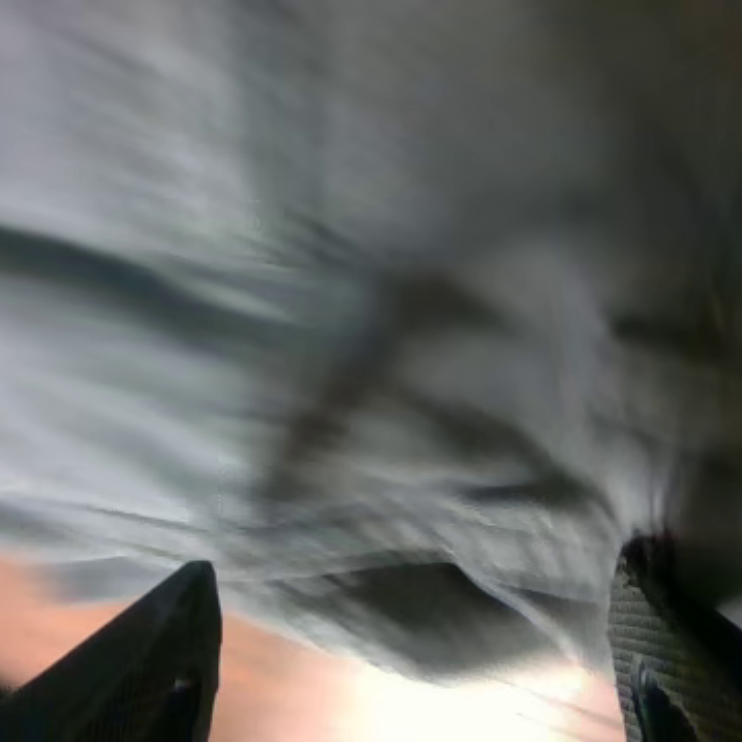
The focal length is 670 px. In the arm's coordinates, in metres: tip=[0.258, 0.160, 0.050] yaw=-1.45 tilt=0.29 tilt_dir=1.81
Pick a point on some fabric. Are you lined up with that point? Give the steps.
Fabric: at (367, 299)
Spot straight below the gripper: (455, 498)
Gap right in the picture ~ -0.016 m
Gap up in the picture ~ 0.035 m
Picture right, in the arm's axes = (cos(yaw), sin(yaw)) = (cos(-1.45), sin(-1.45)) = (0.121, -0.993)
Picture up, in the arm's axes = (-sin(yaw), cos(yaw)) = (0.993, 0.121)
Move = gap right * picture right + gap up * picture up = -0.016 * (0.121, -0.993) + 0.035 * (0.993, 0.121) = (0.033, 0.020) m
Target = tip + move = (0.258, 0.160) + (0.033, 0.020) = (0.291, 0.180) m
Length of the move = sqrt(0.033**2 + 0.020**2) = 0.039 m
Lined up (within 0.02 m)? 0.039 >= 0.02, so no
